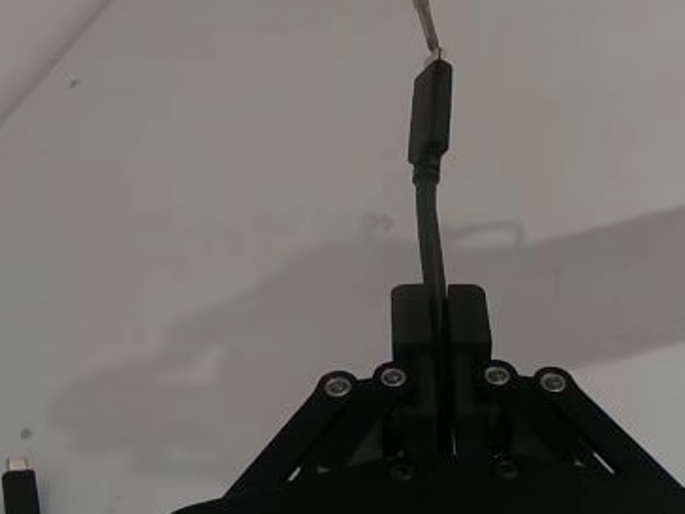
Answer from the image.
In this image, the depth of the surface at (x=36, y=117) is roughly 45.8 cm.
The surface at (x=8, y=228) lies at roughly 38.7 cm from the camera.
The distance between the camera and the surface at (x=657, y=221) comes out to 29.3 cm.
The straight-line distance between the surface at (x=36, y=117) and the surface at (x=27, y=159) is 4.2 cm.
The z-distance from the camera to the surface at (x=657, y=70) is 35.9 cm.
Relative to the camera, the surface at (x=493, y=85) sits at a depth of 38.2 cm.
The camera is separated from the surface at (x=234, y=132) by 41.3 cm.
